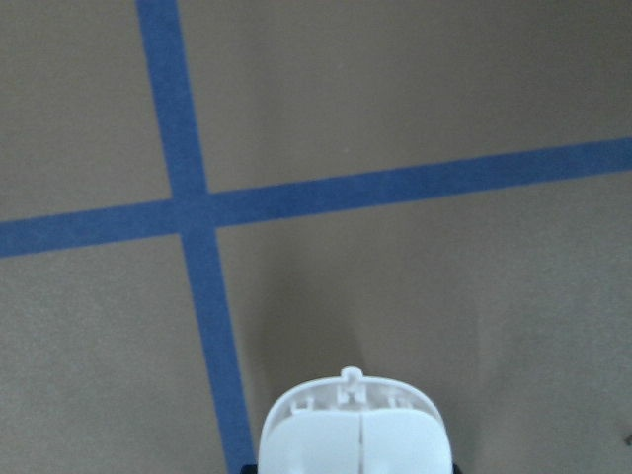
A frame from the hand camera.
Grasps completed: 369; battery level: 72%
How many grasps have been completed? 369 grasps
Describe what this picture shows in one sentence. A plain greyish-brown surface is crossed by two blue stripes, with a rounded white object partly in view at the bottom edge.
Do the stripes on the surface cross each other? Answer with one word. Yes
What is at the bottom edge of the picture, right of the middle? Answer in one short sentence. It is a smooth, rounded white object with a small nub on top.
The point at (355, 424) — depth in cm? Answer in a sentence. I'd say 13.2 centimeters.
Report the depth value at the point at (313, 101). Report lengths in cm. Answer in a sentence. That's 13.1 centimeters.
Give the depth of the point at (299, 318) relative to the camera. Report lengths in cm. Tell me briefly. Maybe 14.9 centimeters.
